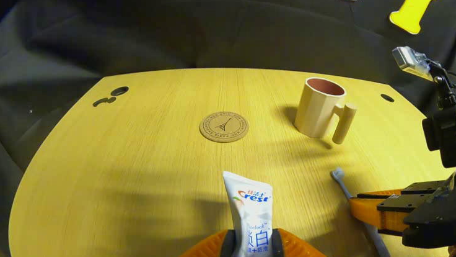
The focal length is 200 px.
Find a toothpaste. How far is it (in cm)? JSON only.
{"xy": [248, 192], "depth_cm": 14.4}
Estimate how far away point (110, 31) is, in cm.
34.1
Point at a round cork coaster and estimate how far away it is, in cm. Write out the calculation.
Position in the image: (223, 126)
Endpoints: (199, 127), (248, 127)
Size in the image = 248 - 199 = 49 px
Physical size ≈ 8.8 cm
Distance = focal length * physical size / size in the image = 200 * 8.8 / 49 = 35.9 cm
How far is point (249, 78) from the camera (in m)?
0.509
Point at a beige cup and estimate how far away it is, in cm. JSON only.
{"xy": [320, 110], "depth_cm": 31.6}
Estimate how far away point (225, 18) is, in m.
0.401
